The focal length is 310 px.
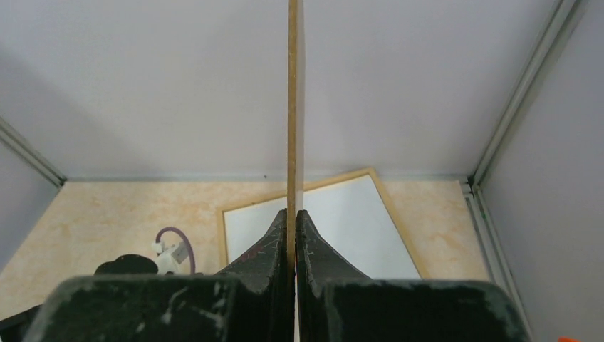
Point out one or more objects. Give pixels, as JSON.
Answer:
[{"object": "board", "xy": [292, 107]}]

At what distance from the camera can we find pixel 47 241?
77.9cm

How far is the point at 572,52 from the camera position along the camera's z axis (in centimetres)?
47.3

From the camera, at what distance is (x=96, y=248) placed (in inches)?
29.56

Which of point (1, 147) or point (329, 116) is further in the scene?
point (1, 147)

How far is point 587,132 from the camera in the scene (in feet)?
1.465

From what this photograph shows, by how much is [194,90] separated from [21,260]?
0.614 m

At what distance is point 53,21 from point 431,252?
0.872 m

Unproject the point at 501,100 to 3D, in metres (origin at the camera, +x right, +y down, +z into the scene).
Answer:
(0.405, -0.148, 0.619)

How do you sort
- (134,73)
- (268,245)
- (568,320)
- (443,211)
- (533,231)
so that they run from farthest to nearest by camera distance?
(443,211)
(134,73)
(533,231)
(568,320)
(268,245)

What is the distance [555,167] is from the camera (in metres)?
0.510

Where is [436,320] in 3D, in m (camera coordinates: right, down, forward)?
(0.014, 0.015, 0.031)

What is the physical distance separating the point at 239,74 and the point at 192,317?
0.642m

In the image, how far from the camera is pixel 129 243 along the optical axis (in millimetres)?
751

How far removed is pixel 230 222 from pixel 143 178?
33.3 centimetres

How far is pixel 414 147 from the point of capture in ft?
2.415

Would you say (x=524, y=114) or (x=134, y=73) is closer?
(x=524, y=114)

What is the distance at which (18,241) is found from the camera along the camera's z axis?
0.817m
